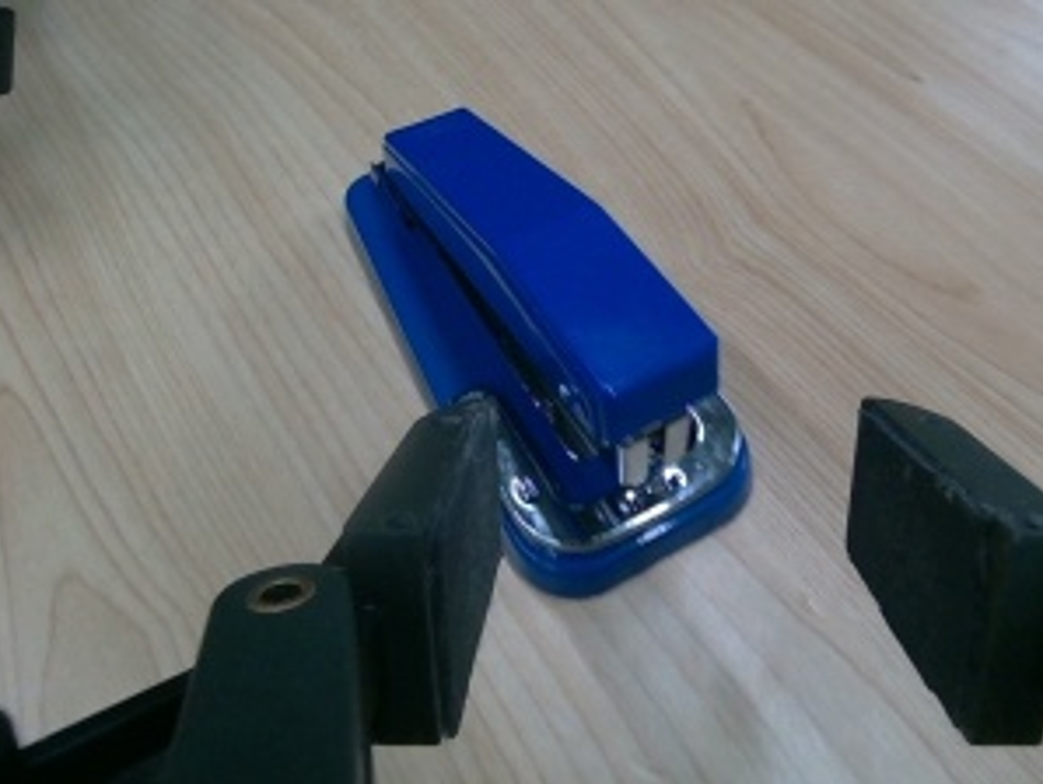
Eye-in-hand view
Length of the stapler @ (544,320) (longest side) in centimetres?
12 cm
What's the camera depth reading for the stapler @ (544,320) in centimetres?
13 cm
